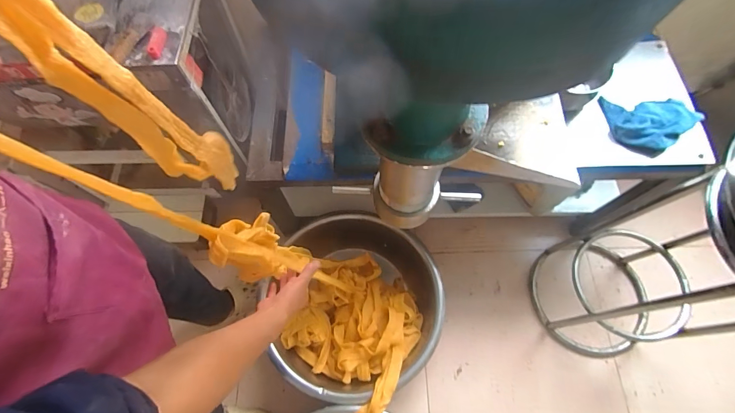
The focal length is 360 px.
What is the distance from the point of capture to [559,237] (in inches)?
50.19

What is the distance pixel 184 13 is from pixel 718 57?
1.466 meters

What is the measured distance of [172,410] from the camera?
13.83 inches

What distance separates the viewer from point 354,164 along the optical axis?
2.687ft

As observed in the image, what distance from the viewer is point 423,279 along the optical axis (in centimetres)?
120.1

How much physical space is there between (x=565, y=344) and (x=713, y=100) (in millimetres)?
1037

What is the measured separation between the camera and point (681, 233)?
1.002 m

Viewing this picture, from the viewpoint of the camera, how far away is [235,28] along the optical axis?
40.59 inches

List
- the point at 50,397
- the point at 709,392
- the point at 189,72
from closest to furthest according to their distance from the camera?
the point at 50,397, the point at 189,72, the point at 709,392

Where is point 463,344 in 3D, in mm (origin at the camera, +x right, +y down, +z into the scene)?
(311, 451, 1186)

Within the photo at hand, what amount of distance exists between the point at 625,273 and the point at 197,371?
136.2 cm

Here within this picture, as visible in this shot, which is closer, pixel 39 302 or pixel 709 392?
pixel 39 302

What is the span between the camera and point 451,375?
3.761ft

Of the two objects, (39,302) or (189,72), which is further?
(189,72)

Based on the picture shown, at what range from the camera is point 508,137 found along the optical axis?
45.0 centimetres

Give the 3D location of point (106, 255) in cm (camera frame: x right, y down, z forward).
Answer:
(-39.2, 7.3, 53.8)

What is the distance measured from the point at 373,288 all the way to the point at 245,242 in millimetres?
654

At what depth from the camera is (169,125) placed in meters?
0.299

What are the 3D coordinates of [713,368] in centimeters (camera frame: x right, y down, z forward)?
(100.5, 47.2, 107.2)

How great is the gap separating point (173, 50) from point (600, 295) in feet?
4.677

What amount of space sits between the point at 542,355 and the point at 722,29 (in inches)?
41.96

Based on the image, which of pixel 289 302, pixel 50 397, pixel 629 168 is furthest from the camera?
pixel 629 168

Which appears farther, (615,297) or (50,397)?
(615,297)
